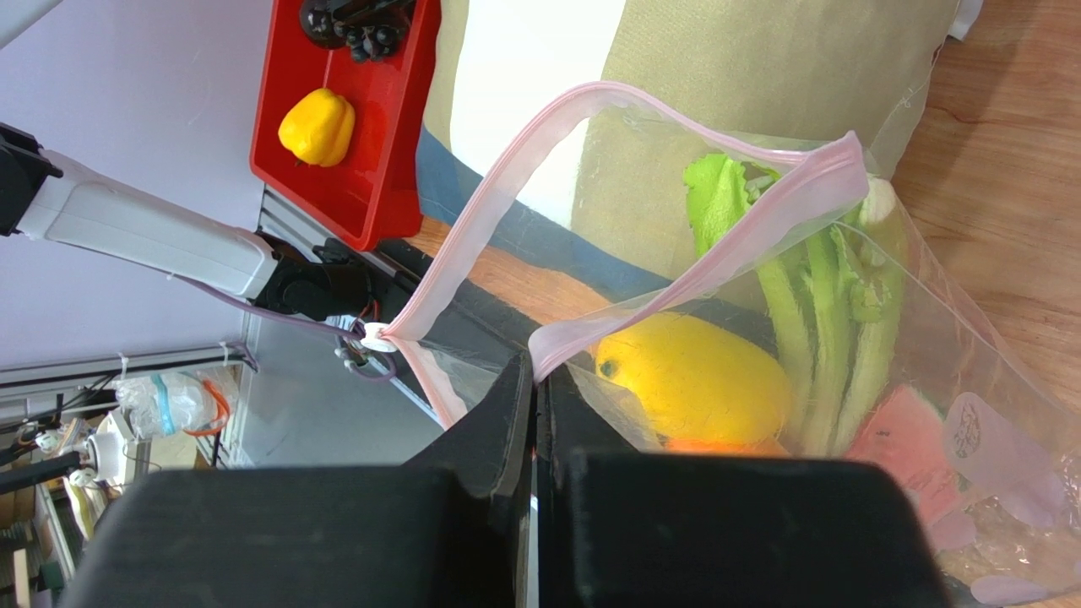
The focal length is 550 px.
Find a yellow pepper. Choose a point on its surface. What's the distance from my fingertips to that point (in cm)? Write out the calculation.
Where the fingertips would meet: at (531, 365), depth ≈ 14.9 cm
Yellow pepper: at (321, 119), depth ≈ 64.7 cm
Ahead = object depth − fingertip depth = 64.7 − 14.9 = 49.8 cm
Right of the fingertips ≈ -25.3 cm
Down from the fingertips ≈ -23.5 cm
Total distance = √(ahead² + right² + down²) = √(49.8² + (-25.3)² + (-23.5)²) = 60.6 cm
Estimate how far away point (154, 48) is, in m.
0.663
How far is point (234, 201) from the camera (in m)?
0.821
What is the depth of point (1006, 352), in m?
0.301
